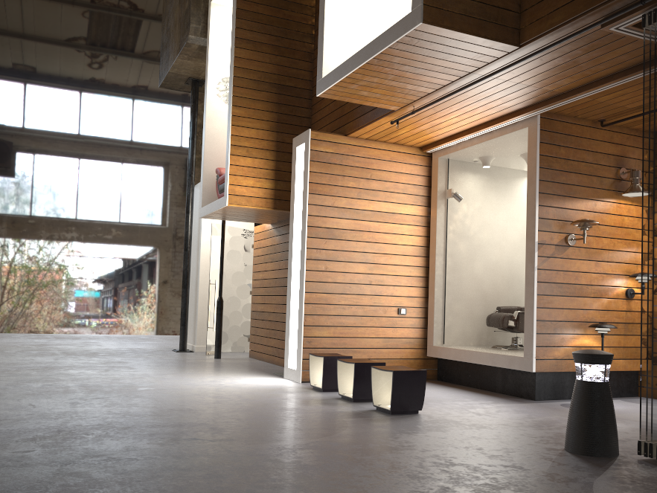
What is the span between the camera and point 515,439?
15.7 ft

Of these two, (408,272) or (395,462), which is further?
(408,272)

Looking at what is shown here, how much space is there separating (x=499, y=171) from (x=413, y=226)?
151 cm

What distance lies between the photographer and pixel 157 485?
330cm

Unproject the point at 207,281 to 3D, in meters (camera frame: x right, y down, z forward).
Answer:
(-2.24, 0.65, 12.29)

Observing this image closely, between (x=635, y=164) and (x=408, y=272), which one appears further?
(x=408, y=272)

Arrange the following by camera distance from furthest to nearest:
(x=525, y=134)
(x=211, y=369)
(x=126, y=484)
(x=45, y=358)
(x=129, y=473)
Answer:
(x=45, y=358)
(x=211, y=369)
(x=525, y=134)
(x=129, y=473)
(x=126, y=484)

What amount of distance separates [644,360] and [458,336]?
4.31m

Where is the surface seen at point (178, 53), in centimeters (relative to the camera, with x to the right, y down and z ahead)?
(-254, -326, 1134)

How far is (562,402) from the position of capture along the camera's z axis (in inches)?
269

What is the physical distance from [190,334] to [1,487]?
9530 mm

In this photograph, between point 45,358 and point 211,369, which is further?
point 45,358

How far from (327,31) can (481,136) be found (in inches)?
90.2

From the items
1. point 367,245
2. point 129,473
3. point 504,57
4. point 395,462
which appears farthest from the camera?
point 367,245

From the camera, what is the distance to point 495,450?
4.37 meters

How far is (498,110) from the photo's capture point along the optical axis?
7.00 meters

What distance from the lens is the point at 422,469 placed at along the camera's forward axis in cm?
378

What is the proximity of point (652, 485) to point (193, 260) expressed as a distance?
1023 cm

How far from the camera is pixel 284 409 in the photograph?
5.83 meters

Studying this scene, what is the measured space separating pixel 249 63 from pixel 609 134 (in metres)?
4.72

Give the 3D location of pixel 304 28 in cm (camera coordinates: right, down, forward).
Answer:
(-34, -308, 947)

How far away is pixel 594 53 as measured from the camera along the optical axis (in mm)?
5403

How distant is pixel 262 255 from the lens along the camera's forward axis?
36.4ft
